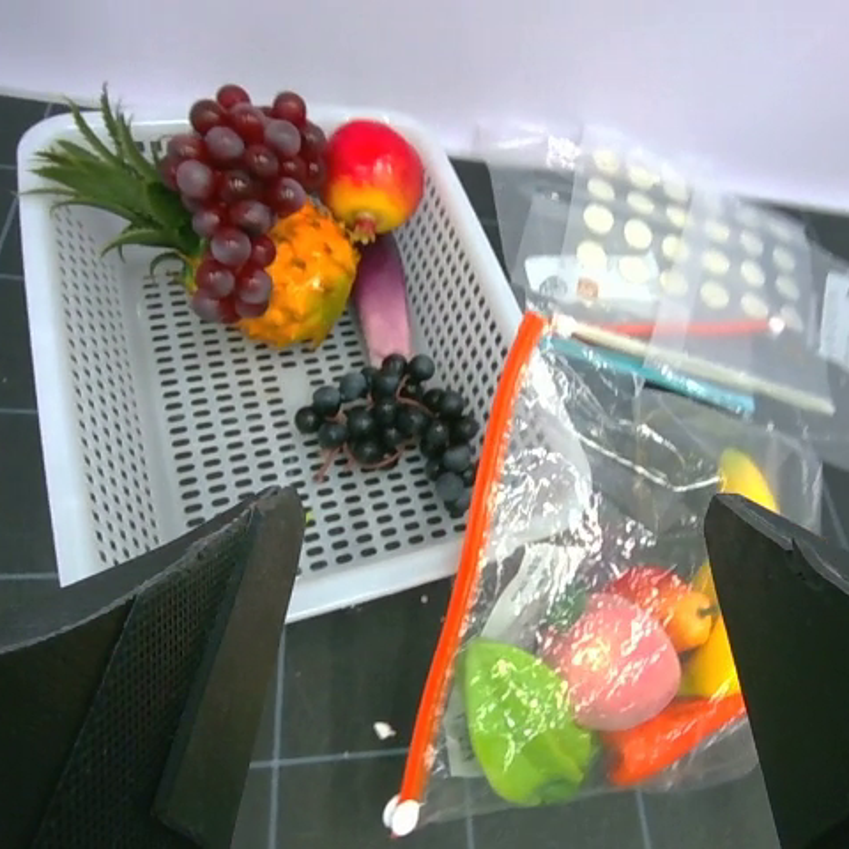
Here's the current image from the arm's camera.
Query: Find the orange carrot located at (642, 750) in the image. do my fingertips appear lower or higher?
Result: In the image, the fingertips appear higher than the orange carrot located at (642, 750).
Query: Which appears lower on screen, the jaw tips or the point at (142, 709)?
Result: The point at (142, 709) is lower in the image.
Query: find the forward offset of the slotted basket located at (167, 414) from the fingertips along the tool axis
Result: Approximately 0.213 metres.
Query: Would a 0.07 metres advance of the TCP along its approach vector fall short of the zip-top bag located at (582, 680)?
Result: No.
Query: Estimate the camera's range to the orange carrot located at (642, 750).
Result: Its depth is about 0.366 metres.
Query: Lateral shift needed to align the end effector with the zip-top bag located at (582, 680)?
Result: About 0.036 metres right.
